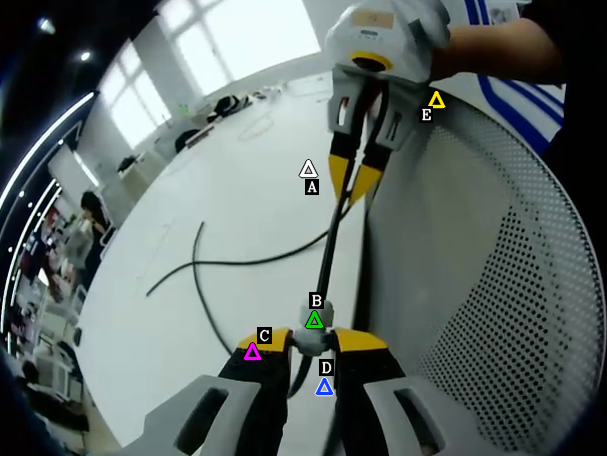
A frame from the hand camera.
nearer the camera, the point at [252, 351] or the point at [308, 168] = point at [252, 351]
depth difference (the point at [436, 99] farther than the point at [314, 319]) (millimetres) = 41
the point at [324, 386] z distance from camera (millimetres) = 207
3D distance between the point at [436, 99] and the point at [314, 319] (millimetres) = 217
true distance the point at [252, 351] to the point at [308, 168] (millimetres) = 474
